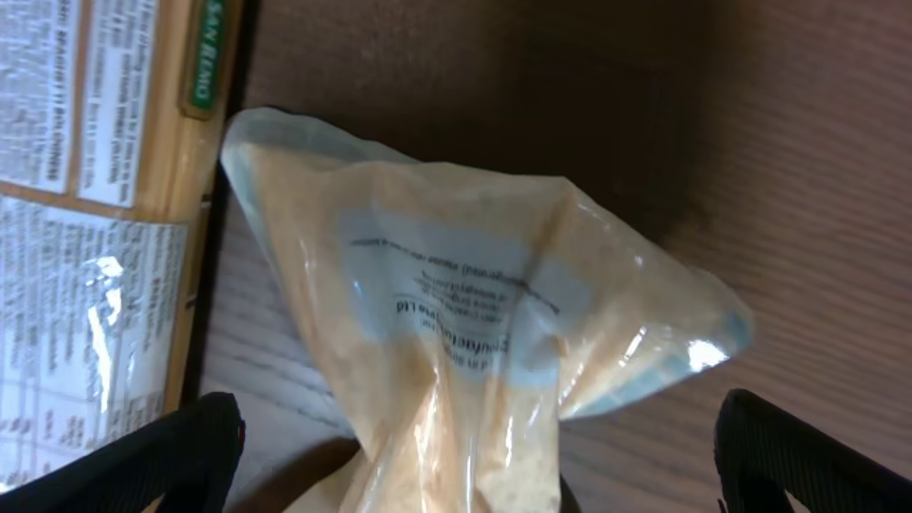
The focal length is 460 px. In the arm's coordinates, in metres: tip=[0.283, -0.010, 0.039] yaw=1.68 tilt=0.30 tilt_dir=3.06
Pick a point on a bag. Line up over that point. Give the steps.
Bag: at (470, 314)
Going straight down, the gripper lands at: (450, 386)
Error right in the picture: about 0.004 m
Error up in the picture: about 0.019 m
Picture right, in the arm's axes = (cos(yaw), sin(yaw)) = (cos(1.68), sin(1.68)) = (-0.109, 0.994)
Picture up, in the arm's axes = (-sin(yaw), cos(yaw)) = (-0.994, -0.109)
Move = error right * picture right + error up * picture up = 0.004 * (-0.109, 0.994) + 0.019 * (-0.994, -0.109) = (-0.019, 0.002) m
Goal = tip + move = (0.283, -0.010) + (-0.019, 0.002) = (0.264, -0.008) m
Distance to move = sqrt((-0.019)^2 + 0.002^2) = 0.019 m
Lined up before moving (within 0.02 m)? 0.019 < 0.02, so yes
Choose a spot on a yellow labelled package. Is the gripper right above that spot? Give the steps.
Yellow labelled package: at (100, 214)
Going straight down, the gripper lands at: (450, 386)
Error right in the picture: about -0.082 m
Error up in the picture: about 0.040 m
Picture right, in the arm's axes = (cos(yaw), sin(yaw)) = (cos(1.68), sin(1.68)) = (-0.109, 0.994)
Picture up, in the arm's axes = (-sin(yaw), cos(yaw)) = (-0.994, -0.109)
Move = error right * picture right + error up * picture up = -0.082 * (-0.109, 0.994) + 0.040 * (-0.994, -0.109) = (-0.031, -0.086) m
Goal = tip + move = (0.283, -0.010) + (-0.031, -0.086) = (0.252, -0.096) m
Distance to move = sqrt((-0.031)^2 + (-0.086)^2) = 0.091 m
Lined up (within 0.02 m)? 0.091 >= 0.02, so no
